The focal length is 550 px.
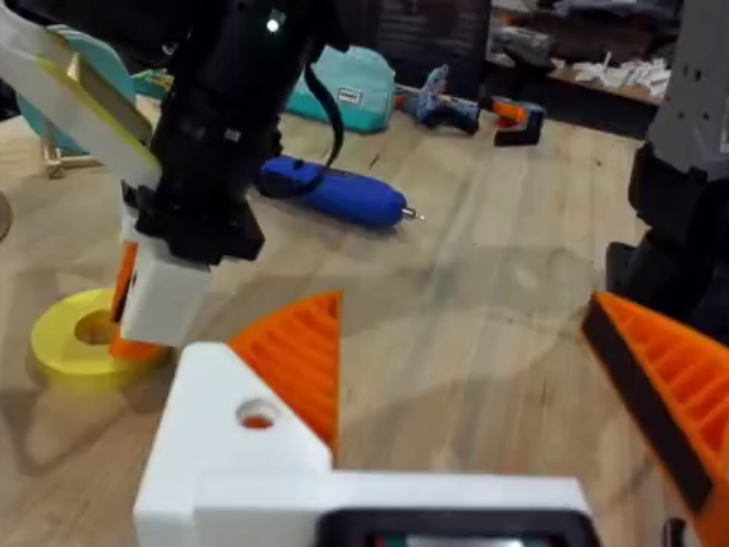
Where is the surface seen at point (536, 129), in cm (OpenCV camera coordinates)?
(24.8, -20.7, 81.9)

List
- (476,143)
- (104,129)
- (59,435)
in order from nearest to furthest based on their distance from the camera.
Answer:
1. (104,129)
2. (59,435)
3. (476,143)

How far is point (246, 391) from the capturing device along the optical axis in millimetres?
135

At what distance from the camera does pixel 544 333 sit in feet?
1.522

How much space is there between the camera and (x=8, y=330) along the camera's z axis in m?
0.373

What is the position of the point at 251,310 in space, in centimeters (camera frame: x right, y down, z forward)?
(-8.9, 2.9, 43.1)

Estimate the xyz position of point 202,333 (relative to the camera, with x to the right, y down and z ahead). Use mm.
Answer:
(-120, 44, 402)

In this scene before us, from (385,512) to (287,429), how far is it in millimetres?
32

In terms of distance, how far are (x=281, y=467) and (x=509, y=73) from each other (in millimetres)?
1870

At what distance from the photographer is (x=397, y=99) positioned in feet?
2.846

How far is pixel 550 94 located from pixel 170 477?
1916 mm

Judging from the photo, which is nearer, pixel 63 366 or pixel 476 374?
pixel 63 366

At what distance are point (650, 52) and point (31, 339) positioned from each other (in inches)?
71.67

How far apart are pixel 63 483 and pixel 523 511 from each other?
276mm

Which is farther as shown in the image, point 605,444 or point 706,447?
point 605,444

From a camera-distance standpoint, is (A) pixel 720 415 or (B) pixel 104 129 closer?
(A) pixel 720 415

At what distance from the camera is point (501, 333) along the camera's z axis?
45.5 centimetres

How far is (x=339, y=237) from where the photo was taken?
538mm

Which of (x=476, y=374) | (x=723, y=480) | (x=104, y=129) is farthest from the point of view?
(x=476, y=374)

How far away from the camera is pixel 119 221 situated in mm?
507

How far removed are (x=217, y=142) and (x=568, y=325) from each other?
339 millimetres

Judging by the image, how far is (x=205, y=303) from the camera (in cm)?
42.9

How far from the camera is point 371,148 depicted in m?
0.733
